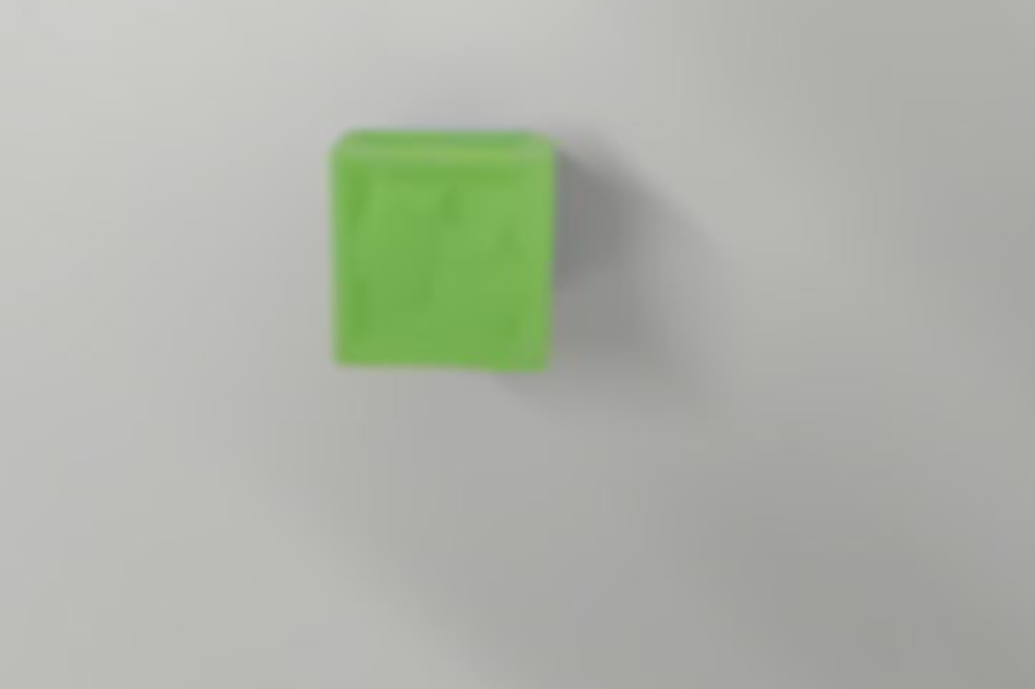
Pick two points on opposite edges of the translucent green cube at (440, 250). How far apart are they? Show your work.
Physical size ≈ 5.4 cm
Opposite edges: (336, 248), (553, 254)
Size in pixels = sqrt((553 - 336)^2 + (254 - 248)^2) = 217 px
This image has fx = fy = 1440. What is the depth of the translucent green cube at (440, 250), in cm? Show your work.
Distance from the camera = focal length * physical size / size in pixels = 1440 * 5.4 / 217 = 35.8 cm
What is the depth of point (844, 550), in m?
0.49
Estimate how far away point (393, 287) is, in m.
0.36
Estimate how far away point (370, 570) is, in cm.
48.8
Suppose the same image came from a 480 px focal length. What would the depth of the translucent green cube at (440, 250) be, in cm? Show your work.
Distance from the camera = focal length * physical size / size in pixels = 480 * 5.4 / 217 = 11.9 cm
